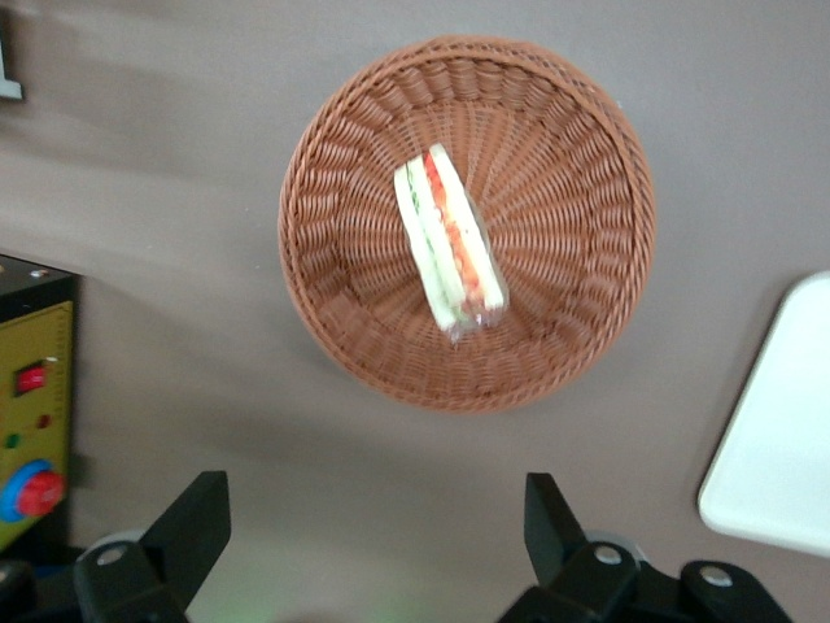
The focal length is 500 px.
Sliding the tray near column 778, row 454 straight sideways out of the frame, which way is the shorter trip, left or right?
Right.
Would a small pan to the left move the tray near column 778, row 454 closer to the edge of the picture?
Yes.
